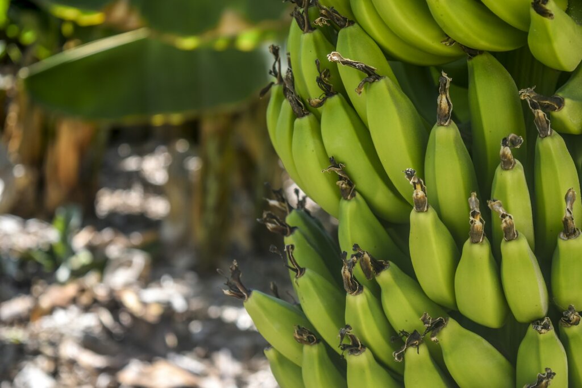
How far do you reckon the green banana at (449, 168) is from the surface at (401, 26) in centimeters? 11.5 centimeters
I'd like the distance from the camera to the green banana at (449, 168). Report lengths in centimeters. 73.3 centimeters
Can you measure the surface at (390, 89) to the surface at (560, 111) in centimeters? 12.7 centimeters
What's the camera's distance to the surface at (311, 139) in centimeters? 77.5 centimeters
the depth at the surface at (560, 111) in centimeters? 72.6 centimeters
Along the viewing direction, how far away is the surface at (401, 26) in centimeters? 74.8 centimeters
